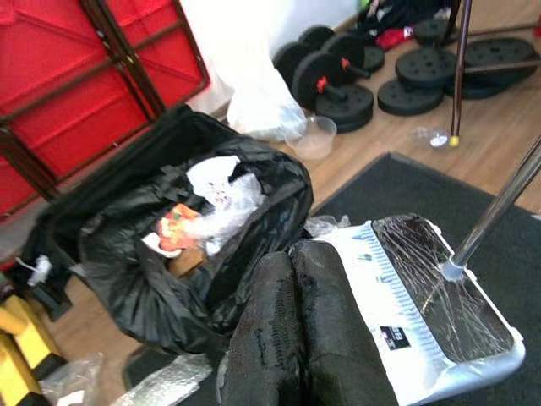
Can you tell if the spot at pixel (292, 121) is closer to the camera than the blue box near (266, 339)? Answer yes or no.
There isn't a blue box in this view.
What depth would a depth sensor at the camera report for the bag near (177, 246)?
0.808 m
